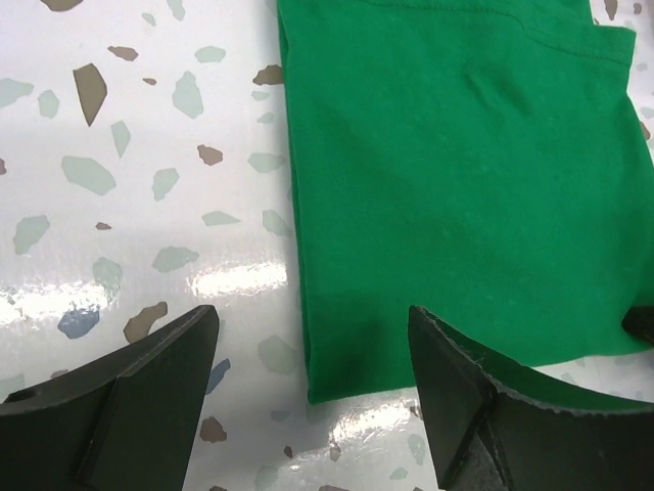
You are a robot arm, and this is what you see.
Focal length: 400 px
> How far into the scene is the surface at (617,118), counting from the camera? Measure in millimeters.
256 mm
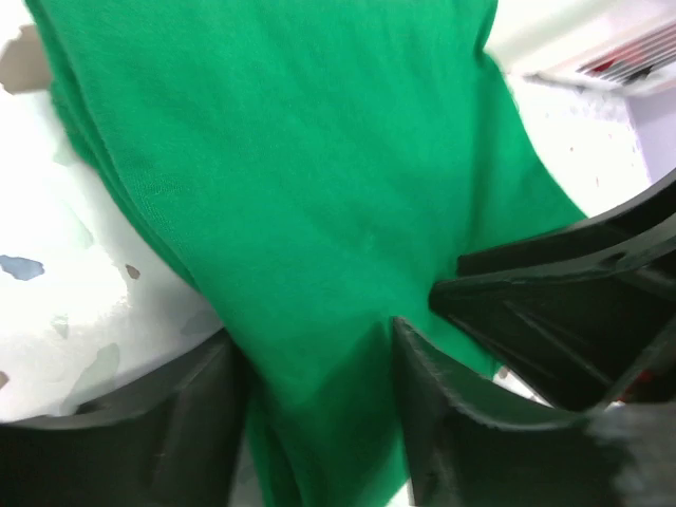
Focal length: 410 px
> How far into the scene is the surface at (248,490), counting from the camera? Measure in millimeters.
141 mm
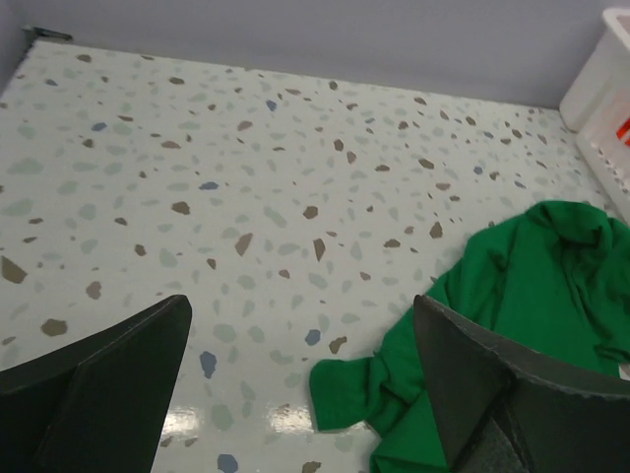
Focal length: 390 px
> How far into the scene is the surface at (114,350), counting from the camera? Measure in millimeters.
92 mm
